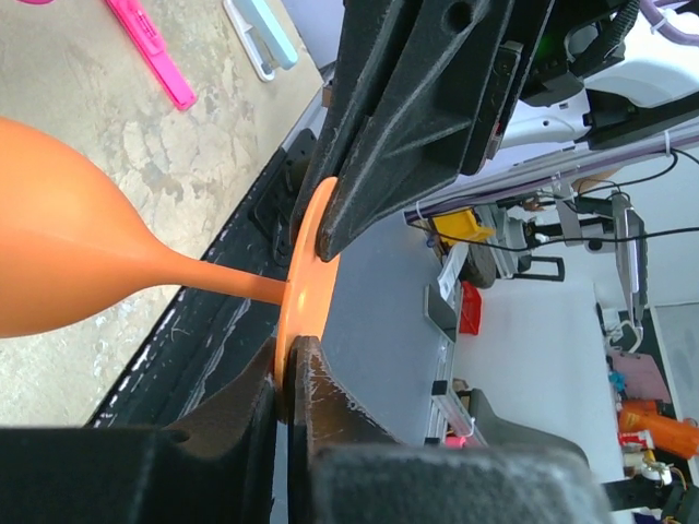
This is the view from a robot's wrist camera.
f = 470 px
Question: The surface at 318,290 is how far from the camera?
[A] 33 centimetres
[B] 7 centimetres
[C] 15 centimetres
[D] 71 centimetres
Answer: [C]

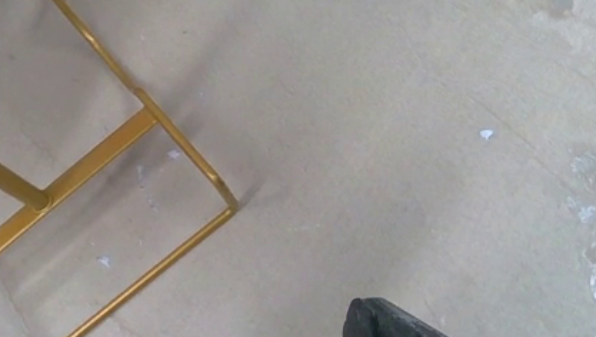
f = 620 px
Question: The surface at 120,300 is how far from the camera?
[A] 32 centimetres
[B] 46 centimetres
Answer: [A]

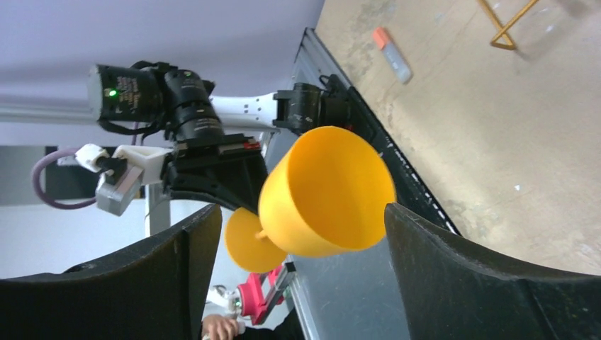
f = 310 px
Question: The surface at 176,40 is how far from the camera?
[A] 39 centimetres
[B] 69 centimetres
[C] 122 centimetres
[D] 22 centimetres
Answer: [B]

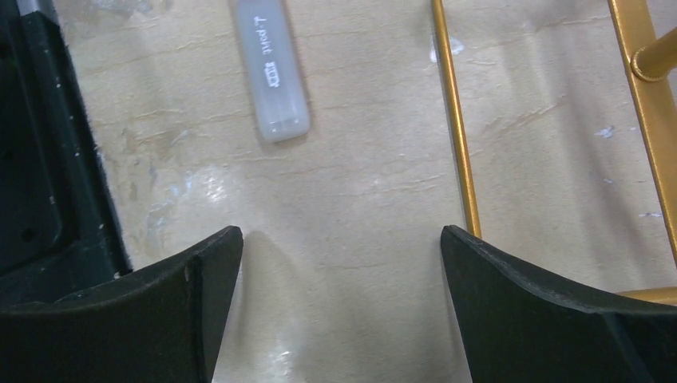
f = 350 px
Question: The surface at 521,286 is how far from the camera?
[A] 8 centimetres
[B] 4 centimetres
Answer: [A]

